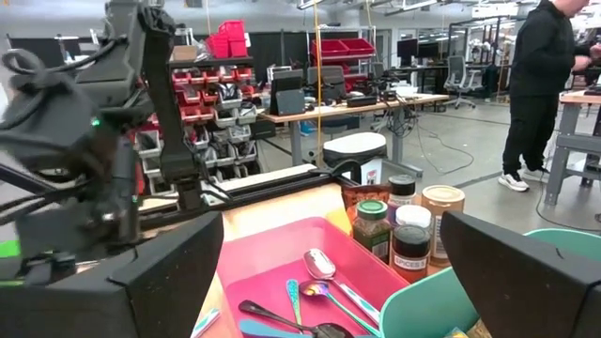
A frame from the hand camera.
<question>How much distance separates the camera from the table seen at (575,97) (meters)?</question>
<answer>approximately 1.948 m</answer>
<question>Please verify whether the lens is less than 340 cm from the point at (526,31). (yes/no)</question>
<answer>yes</answer>
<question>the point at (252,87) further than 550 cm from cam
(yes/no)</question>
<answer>no</answer>
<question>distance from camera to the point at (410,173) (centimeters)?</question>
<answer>approximately 318.6 cm</answer>
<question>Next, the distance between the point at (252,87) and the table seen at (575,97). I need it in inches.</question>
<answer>approximately 85.9 in</answer>
